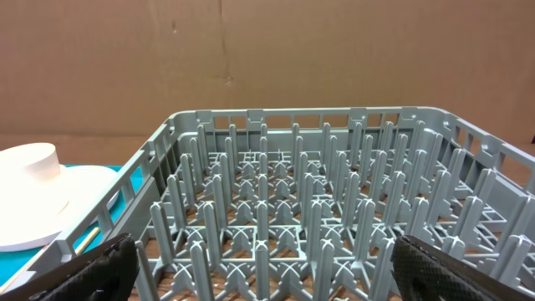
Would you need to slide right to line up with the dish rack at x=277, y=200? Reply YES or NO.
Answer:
YES
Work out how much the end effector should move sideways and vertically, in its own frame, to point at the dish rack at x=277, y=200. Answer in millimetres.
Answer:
16 millimetres right and 142 millimetres down
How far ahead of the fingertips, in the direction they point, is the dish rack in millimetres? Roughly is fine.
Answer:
232 millimetres
